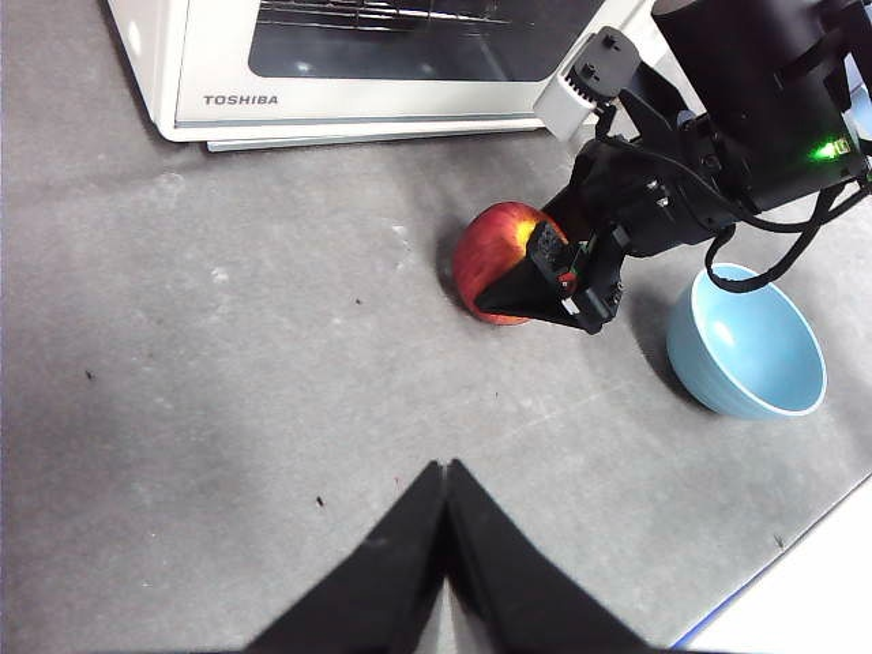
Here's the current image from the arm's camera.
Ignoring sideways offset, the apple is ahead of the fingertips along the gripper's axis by 26.2cm.
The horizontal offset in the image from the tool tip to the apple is 2.7cm right.
